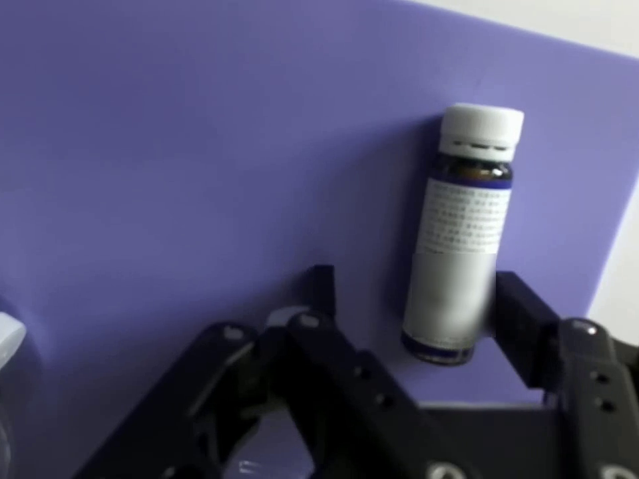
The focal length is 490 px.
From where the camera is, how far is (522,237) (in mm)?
160

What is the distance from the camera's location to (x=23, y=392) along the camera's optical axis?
7.08 inches

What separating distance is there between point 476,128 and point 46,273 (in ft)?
0.48

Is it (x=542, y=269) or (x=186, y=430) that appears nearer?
(x=186, y=430)

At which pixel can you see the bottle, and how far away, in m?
[460,236], 0.135 m

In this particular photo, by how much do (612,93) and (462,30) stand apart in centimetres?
5.0

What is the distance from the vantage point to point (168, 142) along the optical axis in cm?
15.5

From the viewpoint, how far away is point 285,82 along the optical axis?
0.15m

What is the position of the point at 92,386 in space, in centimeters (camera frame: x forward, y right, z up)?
(17.9, -8.2, -5.3)

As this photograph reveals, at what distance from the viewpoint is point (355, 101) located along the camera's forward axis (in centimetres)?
15.0

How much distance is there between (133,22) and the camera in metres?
0.15

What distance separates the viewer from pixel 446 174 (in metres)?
0.13

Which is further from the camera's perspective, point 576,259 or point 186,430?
point 576,259

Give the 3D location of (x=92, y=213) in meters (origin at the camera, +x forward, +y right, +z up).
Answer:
(0.162, -0.074, 0.009)

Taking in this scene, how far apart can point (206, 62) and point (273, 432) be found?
0.429 feet

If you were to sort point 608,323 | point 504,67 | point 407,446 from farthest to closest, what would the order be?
point 608,323 → point 504,67 → point 407,446

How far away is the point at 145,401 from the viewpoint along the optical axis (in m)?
0.09

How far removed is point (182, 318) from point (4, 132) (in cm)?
8.1
